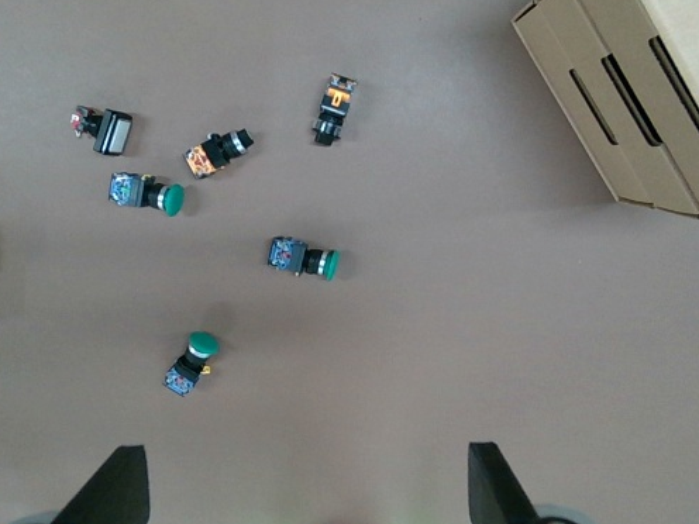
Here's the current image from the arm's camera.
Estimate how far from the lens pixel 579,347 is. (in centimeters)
67.4
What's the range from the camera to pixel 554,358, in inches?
26.7
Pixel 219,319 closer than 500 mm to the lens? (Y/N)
N
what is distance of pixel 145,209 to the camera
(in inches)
25.8
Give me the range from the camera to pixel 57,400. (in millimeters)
714
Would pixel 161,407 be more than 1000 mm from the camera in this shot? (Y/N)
N
